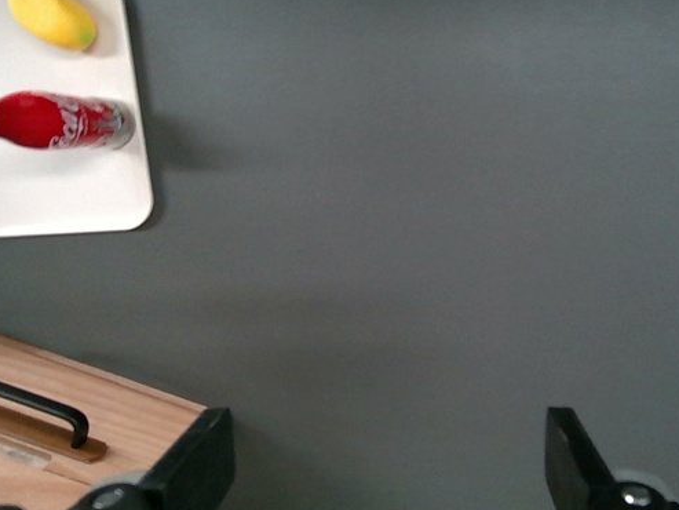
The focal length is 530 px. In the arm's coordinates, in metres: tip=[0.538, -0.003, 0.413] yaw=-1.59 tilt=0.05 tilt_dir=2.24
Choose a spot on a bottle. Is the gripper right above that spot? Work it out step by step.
Bottle: pixel (42, 120)
Spot straight below the gripper: (426, 220)
Error right in the image ~ -0.317 m
Error up in the image ~ 0.107 m
Image right, in the arm's axes = (cos(yaw), sin(yaw)) = (cos(-1.59), sin(-1.59)) = (-0.019, -1.000)
Image up, in the arm's axes = (-sin(yaw), cos(yaw)) = (1.000, -0.019)
Move = error right * image right + error up * image up = -0.317 * (-0.019, -1.000) + 0.107 * (1.000, -0.019) = (0.113, 0.315) m
New position = tip + move = (0.538, -0.003) + (0.113, 0.315) = (0.651, 0.312) m
Length of the move = sqrt(0.113**2 + 0.315**2) = 0.335 m
Lined up (within 0.02 m)? 0.335 >= 0.02, so no
